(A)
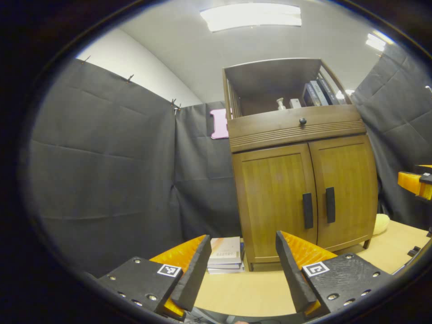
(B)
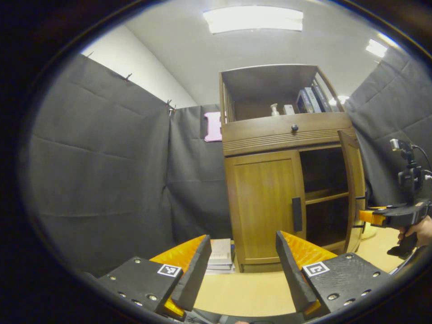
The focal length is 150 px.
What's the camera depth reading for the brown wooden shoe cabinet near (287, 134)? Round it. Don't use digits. Fifty-two centimetres.
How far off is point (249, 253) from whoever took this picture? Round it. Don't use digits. Forty-nine centimetres.
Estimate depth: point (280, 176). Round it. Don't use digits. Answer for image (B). Fifty centimetres.
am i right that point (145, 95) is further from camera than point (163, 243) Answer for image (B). Yes.
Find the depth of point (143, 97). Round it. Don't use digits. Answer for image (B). One hundred twelve centimetres.
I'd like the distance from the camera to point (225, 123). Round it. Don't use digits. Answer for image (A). One hundred twenty-eight centimetres.
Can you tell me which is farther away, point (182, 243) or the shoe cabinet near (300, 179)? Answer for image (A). Point (182, 243).
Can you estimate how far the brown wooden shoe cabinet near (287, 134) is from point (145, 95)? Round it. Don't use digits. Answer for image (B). One hundred thirty-two centimetres.
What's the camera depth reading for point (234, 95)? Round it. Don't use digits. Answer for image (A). Eighty-five centimetres.
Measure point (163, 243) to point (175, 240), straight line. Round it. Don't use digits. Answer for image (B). Nineteen centimetres.
